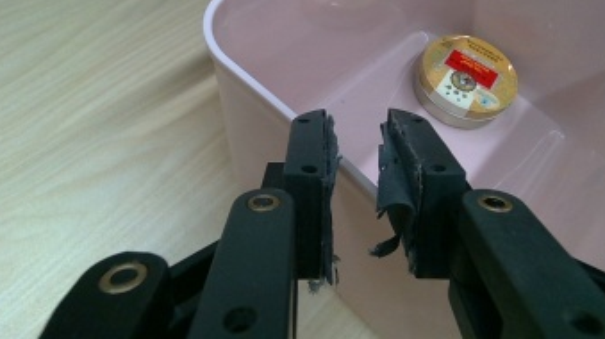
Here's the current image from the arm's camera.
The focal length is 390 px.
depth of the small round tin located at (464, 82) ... 0.265 m
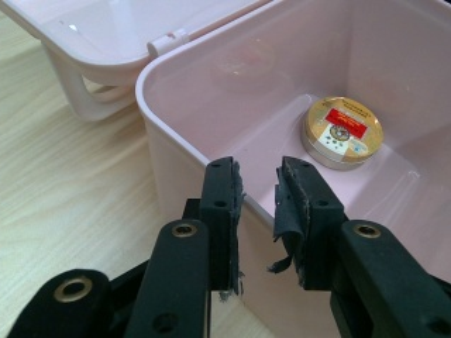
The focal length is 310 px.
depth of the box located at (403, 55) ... 0.241 m
